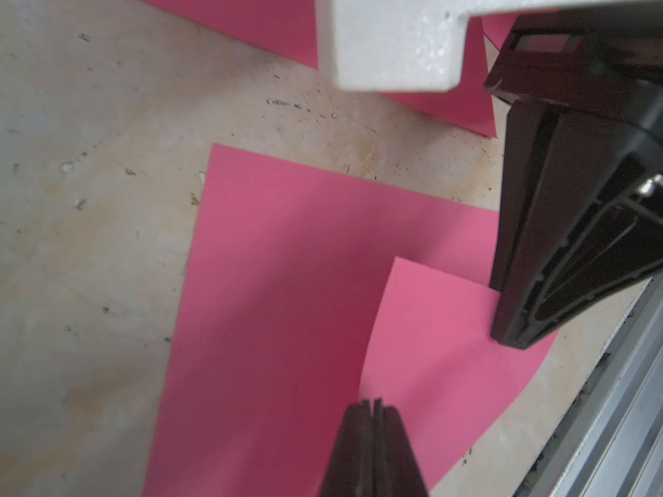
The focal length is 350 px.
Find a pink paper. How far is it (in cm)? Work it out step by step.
Location: (437, 369)
Opposite edges: (374, 325), (499, 415)
Span in pixels = √((499 - 374)² + (415 - 325)²) = 154 px
Physical span ≈ 5.7 cm
Distance from the camera = focal length × physical span / span in pixels = 350 × 5.7 / 154 = 13.0 cm
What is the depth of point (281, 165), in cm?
15.9
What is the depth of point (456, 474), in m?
0.166
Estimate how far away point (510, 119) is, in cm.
11.5
